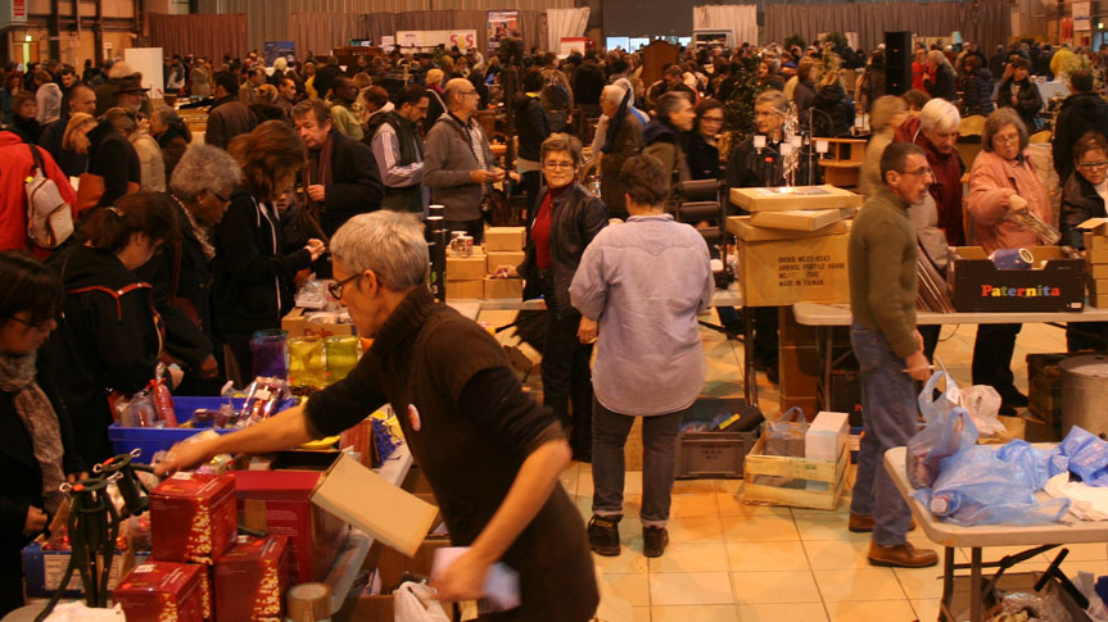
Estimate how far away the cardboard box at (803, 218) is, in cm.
510.9
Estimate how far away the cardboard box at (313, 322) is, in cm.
458.6
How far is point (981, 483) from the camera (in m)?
2.891
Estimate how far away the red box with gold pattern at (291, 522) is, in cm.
255.5
